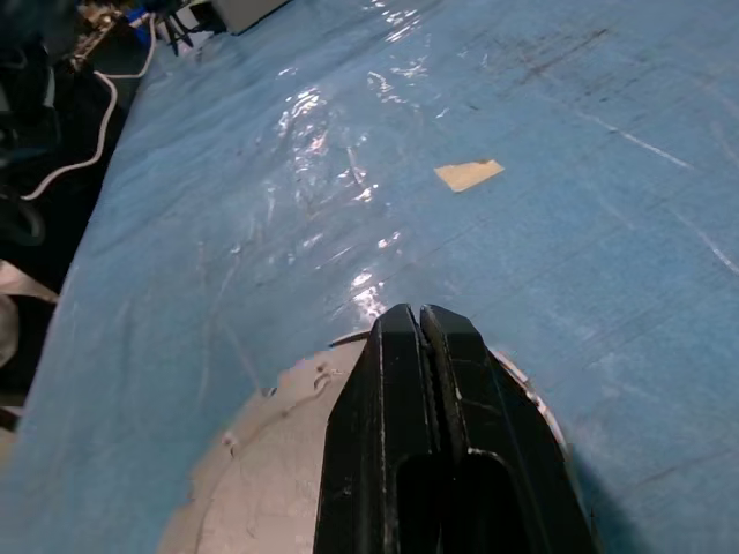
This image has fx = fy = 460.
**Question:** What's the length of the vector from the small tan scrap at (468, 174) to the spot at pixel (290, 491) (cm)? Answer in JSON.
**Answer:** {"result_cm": 16.5}

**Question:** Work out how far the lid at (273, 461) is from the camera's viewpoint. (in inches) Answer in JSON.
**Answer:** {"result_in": 4.4}

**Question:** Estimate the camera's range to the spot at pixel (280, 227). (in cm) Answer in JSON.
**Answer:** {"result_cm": 26.3}

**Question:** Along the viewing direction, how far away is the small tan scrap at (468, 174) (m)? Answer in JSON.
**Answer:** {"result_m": 0.218}

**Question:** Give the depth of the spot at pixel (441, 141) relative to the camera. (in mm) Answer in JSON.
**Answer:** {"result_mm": 247}

